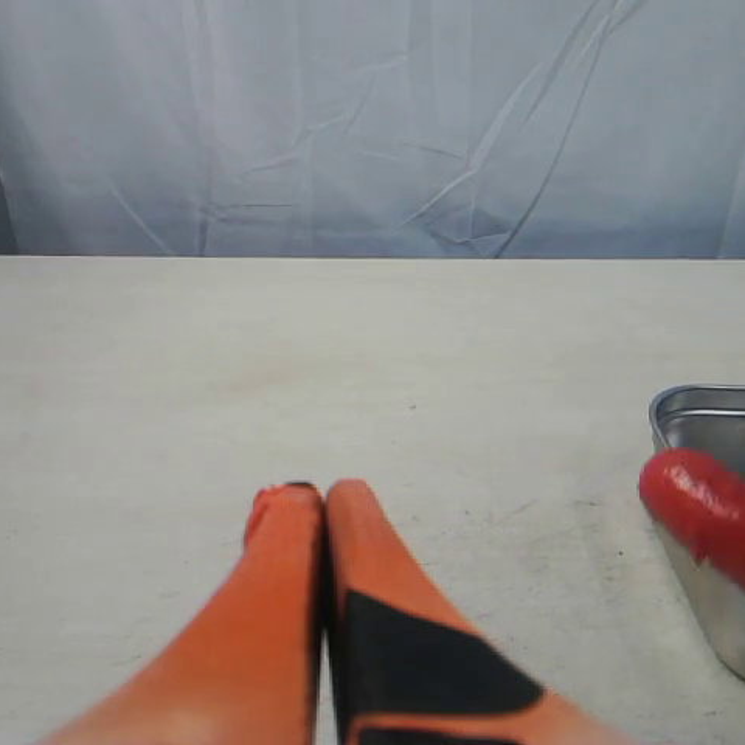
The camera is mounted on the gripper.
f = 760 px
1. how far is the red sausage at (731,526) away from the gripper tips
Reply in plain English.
Something like 24.5 cm.
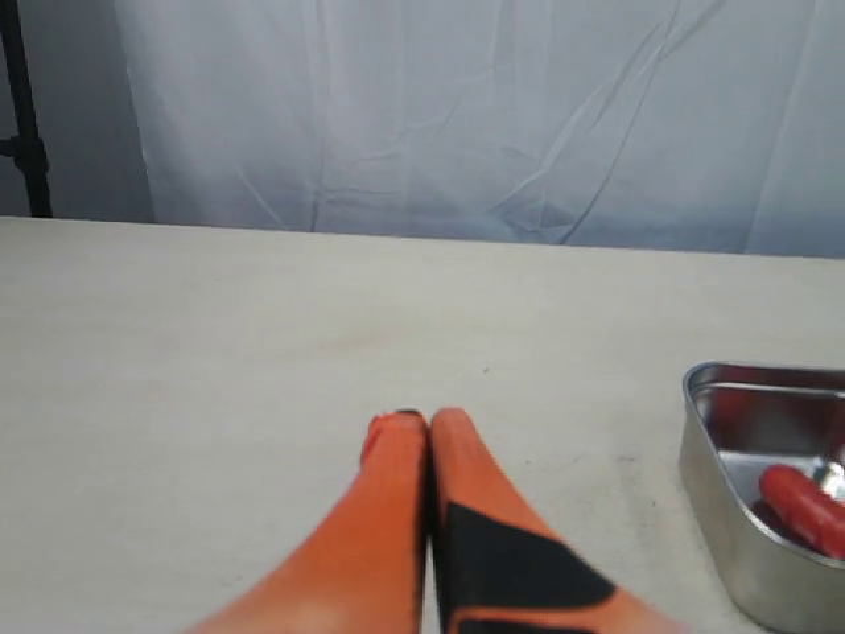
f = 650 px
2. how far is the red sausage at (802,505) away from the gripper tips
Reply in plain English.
Something like 32.9 cm.
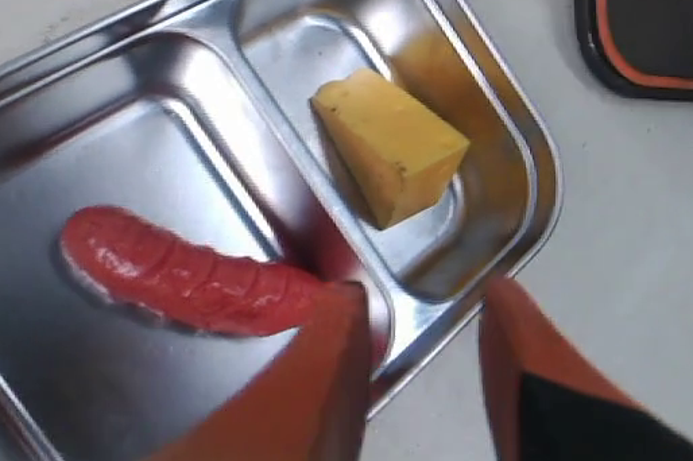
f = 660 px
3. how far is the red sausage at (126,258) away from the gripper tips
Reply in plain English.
Something like 14.5 cm.
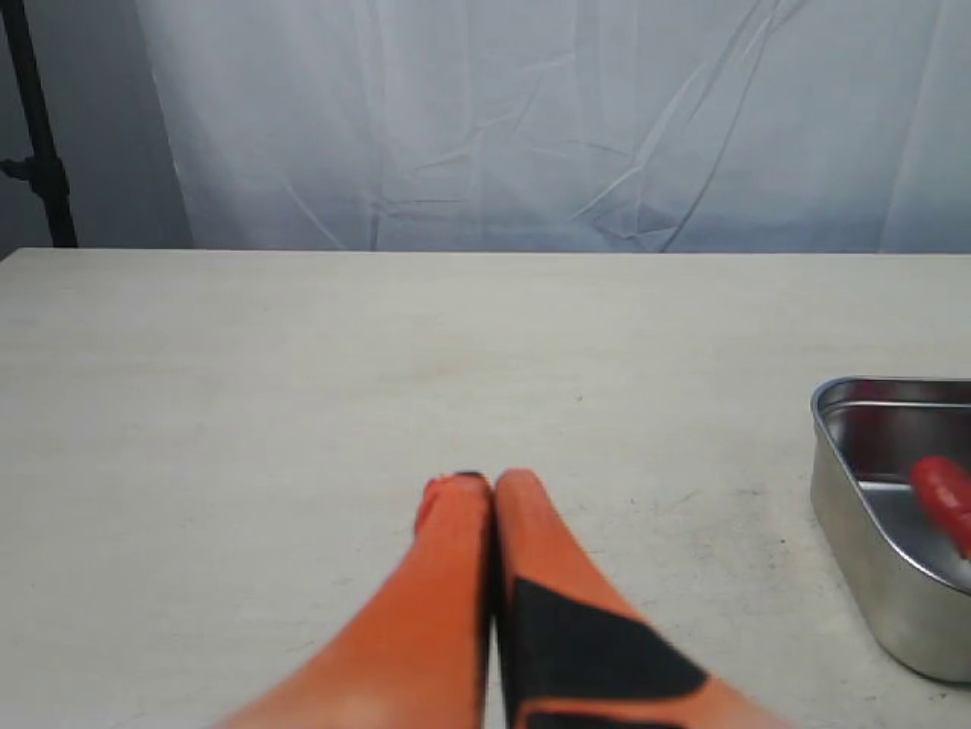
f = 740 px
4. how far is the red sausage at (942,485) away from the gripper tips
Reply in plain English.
Something like 33.9 cm.
